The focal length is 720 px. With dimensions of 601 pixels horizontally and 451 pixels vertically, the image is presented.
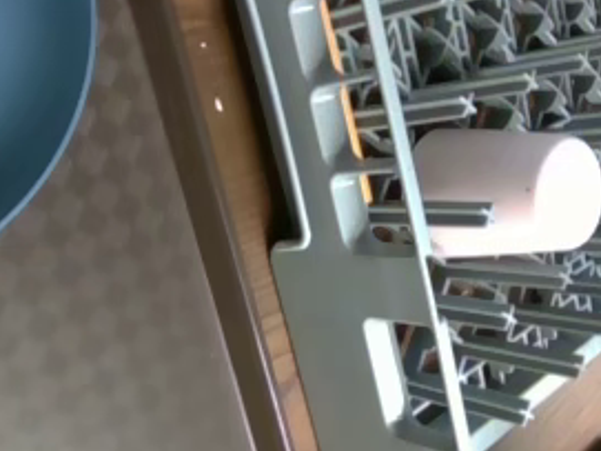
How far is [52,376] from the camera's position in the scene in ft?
0.998

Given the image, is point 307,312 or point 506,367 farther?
point 506,367

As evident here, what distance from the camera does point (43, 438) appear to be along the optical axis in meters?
0.302

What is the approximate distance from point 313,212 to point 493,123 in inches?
7.31

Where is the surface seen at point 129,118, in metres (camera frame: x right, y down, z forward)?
(-0.078, -0.048, 0.323)

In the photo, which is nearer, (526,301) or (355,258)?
(355,258)

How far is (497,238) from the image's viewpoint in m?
0.367

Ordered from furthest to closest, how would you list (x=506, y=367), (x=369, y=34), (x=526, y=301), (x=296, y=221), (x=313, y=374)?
(x=526, y=301)
(x=506, y=367)
(x=313, y=374)
(x=296, y=221)
(x=369, y=34)

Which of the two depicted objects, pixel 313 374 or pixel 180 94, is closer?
pixel 180 94

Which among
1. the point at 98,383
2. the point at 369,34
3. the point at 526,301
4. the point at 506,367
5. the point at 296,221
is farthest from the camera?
the point at 526,301

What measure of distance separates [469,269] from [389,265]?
0.131m

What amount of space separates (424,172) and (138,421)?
0.643 ft

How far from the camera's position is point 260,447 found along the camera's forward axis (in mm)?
373

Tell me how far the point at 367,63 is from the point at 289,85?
3.8 centimetres

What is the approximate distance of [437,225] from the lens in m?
0.365

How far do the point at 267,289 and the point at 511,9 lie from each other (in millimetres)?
264

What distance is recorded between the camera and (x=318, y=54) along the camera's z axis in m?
0.316

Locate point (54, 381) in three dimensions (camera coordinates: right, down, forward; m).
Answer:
(-0.106, 0.066, 0.305)

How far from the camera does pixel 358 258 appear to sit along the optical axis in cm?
33.1

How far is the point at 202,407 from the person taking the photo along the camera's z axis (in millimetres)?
353

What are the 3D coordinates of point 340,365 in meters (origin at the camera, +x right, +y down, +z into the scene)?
(0.020, 0.070, 0.366)

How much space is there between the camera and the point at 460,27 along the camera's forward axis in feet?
1.459

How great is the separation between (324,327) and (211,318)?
0.057m
